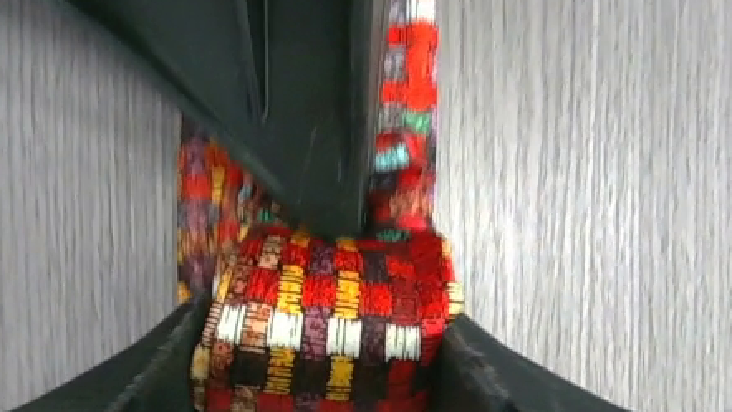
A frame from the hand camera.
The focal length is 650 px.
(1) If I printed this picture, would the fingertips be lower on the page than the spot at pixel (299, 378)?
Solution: no
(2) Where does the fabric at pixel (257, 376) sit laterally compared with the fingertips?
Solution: left by 12 mm
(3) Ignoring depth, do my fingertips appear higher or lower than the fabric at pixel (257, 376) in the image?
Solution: higher
